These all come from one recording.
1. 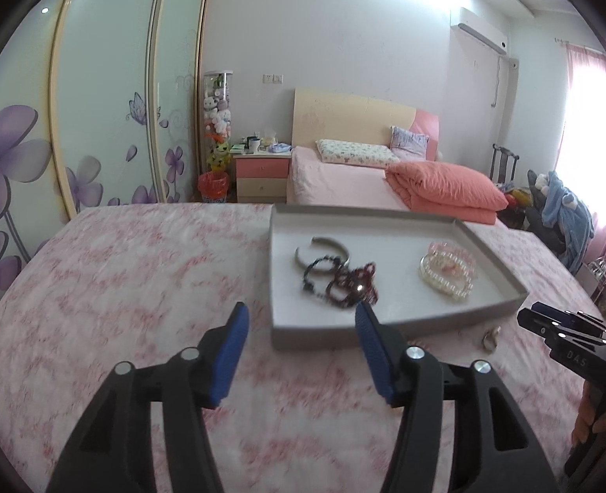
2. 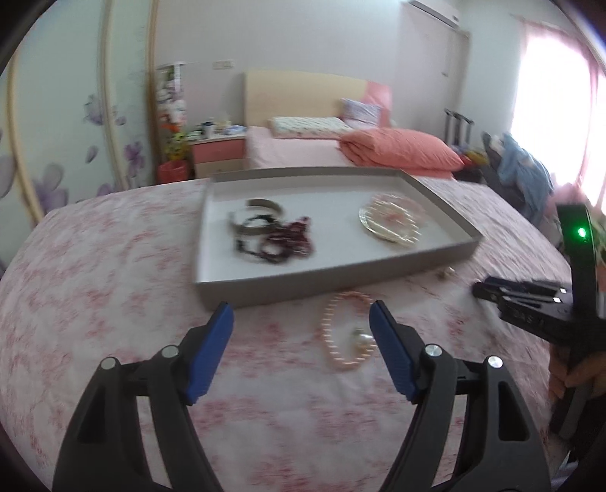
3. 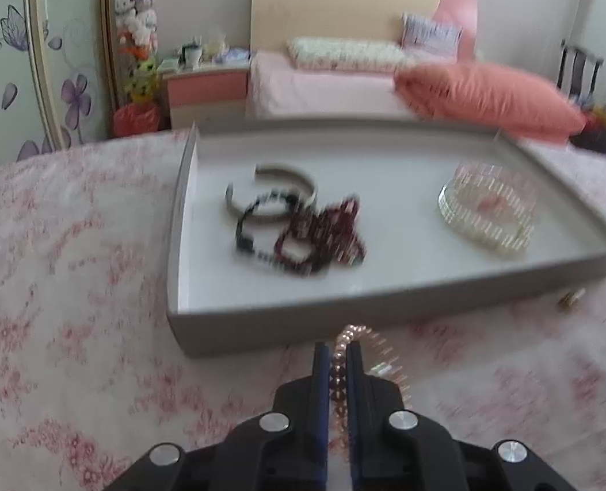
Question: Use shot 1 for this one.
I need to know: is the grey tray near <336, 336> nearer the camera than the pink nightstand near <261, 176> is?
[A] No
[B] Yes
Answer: [B]

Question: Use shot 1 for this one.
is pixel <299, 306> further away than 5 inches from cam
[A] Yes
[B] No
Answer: [A]

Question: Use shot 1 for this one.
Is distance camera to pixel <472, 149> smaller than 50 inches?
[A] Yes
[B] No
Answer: [B]

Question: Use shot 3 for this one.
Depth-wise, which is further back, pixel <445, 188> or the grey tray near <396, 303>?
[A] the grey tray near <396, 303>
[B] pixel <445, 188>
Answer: [B]

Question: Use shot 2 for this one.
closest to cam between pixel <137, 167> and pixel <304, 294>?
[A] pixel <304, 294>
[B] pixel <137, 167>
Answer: [A]

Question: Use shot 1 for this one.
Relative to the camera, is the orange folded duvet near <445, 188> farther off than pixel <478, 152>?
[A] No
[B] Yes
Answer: [A]

